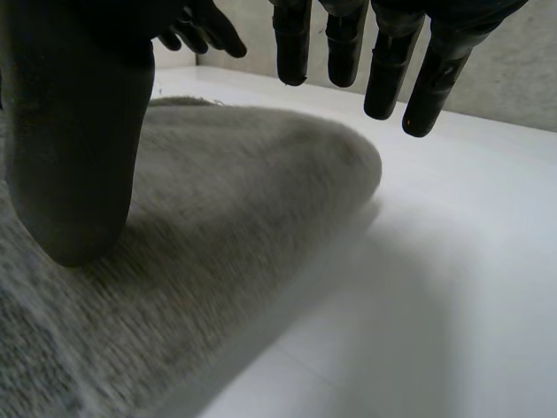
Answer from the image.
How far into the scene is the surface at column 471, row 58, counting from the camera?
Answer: approx. 52.7 cm
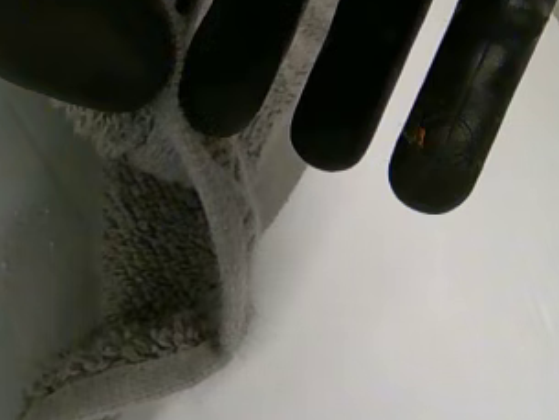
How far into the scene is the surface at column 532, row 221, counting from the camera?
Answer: approx. 34.7 cm
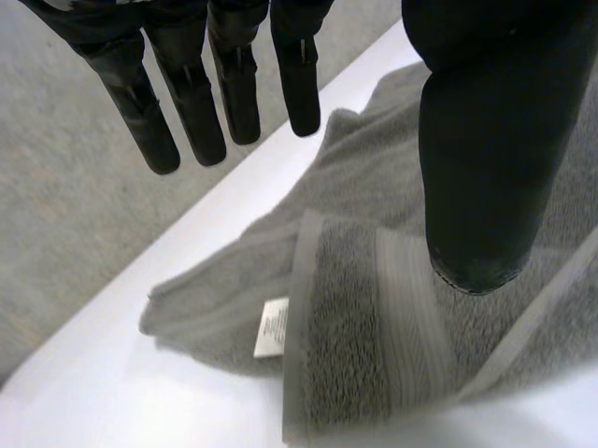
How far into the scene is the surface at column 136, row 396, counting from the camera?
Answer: approx. 38.0 cm
